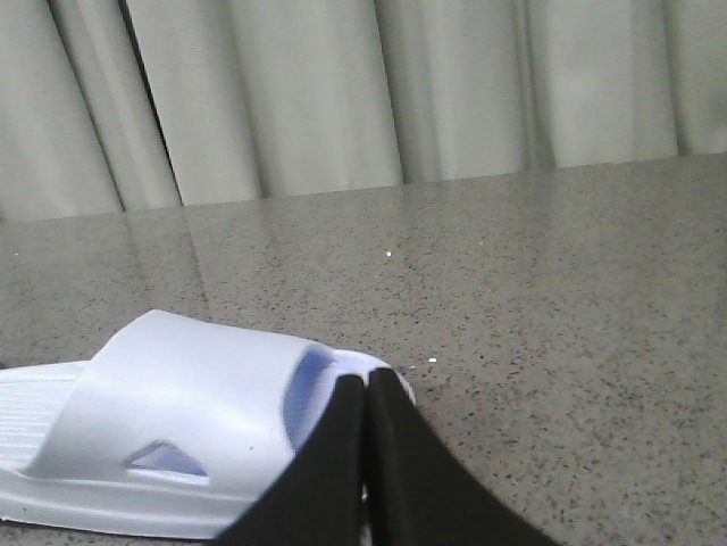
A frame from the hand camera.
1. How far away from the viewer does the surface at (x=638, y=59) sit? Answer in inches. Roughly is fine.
approx. 22 in
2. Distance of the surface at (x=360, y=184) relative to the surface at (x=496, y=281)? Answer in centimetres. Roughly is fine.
approx. 30 cm
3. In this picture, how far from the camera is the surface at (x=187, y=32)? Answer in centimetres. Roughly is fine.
approx. 58 cm
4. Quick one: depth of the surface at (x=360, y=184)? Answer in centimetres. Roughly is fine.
approx. 64 cm
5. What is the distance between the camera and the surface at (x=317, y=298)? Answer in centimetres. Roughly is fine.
approx. 38 cm
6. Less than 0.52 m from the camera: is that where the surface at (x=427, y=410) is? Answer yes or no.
yes
